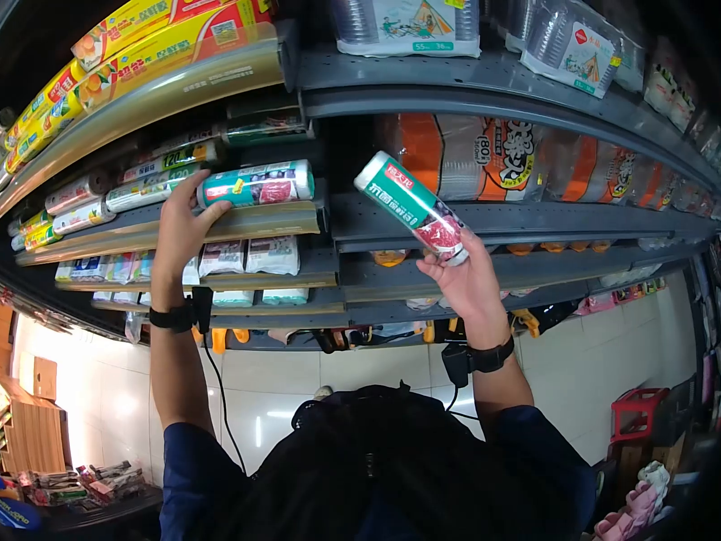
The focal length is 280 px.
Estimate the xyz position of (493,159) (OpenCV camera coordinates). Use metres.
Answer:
(0.223, -0.176, 0.392)

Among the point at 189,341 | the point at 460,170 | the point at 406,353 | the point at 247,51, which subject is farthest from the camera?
the point at 406,353

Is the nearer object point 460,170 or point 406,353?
point 460,170

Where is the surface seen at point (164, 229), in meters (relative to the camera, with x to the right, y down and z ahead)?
(-0.252, -0.051, 0.291)

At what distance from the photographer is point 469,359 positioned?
367 mm

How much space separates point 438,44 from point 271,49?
6.78 inches

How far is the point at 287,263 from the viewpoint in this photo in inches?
23.20

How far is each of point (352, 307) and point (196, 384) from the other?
27.78 inches

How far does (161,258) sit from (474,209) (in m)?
0.521

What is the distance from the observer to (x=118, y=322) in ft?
3.692

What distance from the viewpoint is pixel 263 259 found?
1.915 ft

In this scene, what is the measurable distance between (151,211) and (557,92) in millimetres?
670

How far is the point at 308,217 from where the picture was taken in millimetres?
377

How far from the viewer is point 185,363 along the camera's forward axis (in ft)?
1.024

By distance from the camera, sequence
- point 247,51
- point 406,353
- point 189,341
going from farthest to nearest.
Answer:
point 406,353 → point 189,341 → point 247,51

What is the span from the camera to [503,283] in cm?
92.7

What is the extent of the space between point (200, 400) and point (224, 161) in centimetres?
40.3

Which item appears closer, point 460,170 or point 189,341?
point 189,341

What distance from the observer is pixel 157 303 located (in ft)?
0.938

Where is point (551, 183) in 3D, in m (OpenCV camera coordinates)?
(0.408, -0.173, 0.460)

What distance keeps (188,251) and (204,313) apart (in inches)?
4.19

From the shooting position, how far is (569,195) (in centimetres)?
45.5
